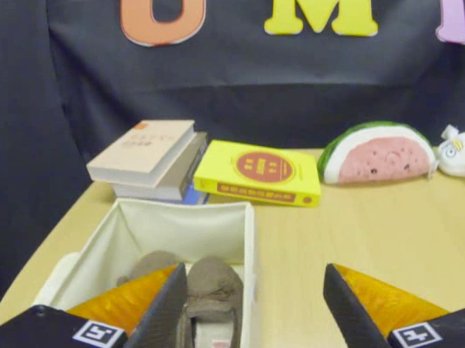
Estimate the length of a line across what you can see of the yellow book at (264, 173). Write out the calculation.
Real size ~ 26.4 cm
Endpoints: (199, 164), (319, 182)
Size in pixels = sqrt((319 - 199)**2 + (182 - 164)**2) = 121 px
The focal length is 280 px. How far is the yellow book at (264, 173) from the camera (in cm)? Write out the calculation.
Depth = focal length * real size / size in pixels = 280 * 26.4 / 121 = 61.1 cm
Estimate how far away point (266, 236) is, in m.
0.488
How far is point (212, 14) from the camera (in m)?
0.780
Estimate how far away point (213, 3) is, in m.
0.764
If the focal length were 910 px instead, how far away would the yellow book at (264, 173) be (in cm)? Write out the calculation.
Depth = focal length * real size / size in pixels = 910 * 26.4 / 121 = 198.5 cm
